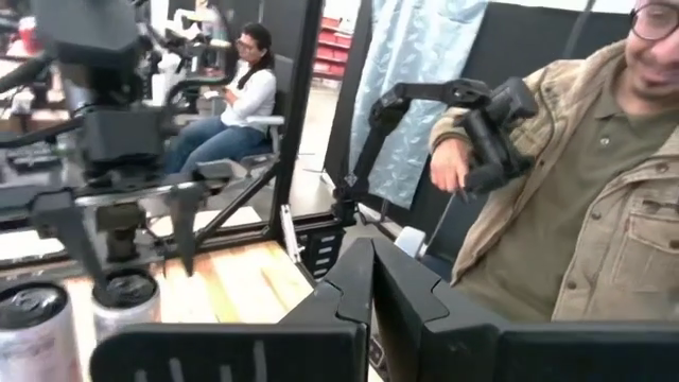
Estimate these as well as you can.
What's the planar correction from the current tool axis to the grey dark-topped can at (x=125, y=306)? (in cm) Format: JSON Use signs: + is right and up.
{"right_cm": -20.5, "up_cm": -14.4}
how far do I still have to push forward to be even with the grey dark-topped can at (x=125, y=306)
(in cm) Format: JSON
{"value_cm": 15.6}
